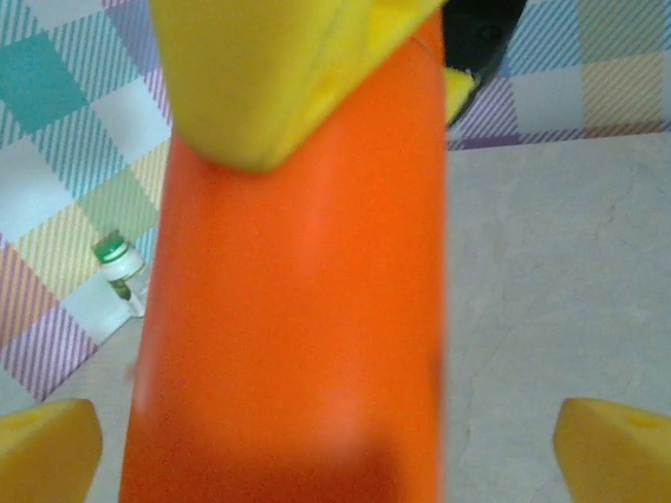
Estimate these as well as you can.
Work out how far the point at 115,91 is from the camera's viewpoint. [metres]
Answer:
About 0.597m from the camera.
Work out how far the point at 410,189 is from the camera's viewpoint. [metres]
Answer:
About 0.078m from the camera.
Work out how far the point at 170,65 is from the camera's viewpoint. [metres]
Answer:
About 0.064m from the camera.
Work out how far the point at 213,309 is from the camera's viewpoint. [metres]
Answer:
About 0.070m from the camera.
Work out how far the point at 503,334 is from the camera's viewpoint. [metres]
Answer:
About 0.389m from the camera.
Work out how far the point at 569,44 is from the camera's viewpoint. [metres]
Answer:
About 0.603m from the camera.
